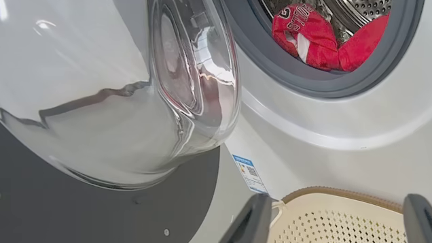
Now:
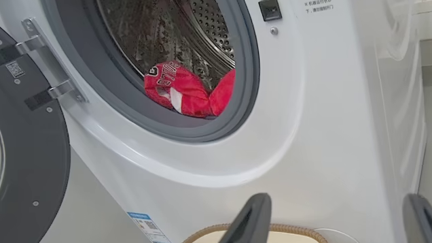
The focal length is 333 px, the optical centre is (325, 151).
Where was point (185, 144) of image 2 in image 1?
[306, 96]
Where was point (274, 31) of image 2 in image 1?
out of view
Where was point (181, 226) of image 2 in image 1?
[283, 180]
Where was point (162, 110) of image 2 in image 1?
[287, 57]
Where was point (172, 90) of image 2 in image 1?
[299, 36]
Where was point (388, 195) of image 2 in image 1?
out of view
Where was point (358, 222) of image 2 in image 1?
out of view
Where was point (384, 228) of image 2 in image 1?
out of view
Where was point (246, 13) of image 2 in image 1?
out of view
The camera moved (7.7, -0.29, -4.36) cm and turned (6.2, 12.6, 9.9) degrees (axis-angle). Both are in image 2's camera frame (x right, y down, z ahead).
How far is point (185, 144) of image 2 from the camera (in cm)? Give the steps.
Match in image 1: (306, 96)
Lens distortion: small
Corrected for the turn = (306, 96) rotated by (-6.2, -12.6, -9.9) degrees = (225, 142)
Disparity in x = 225 - 185 = 40 px
Pixels from centre = 225 - 325 = -100 px
Depth = (focal length · move right - pixels from centre · move ahead) / disparity = (333 · 7.7 - (-100) · (-4.36)) / 40 = (2564.1 - 436) / 40 = 2128.1 / 40 = 53.2 cm
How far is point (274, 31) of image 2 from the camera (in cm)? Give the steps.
Match in image 1: out of view, so can't triangulate
Estimated depth ≈ 36.1 cm
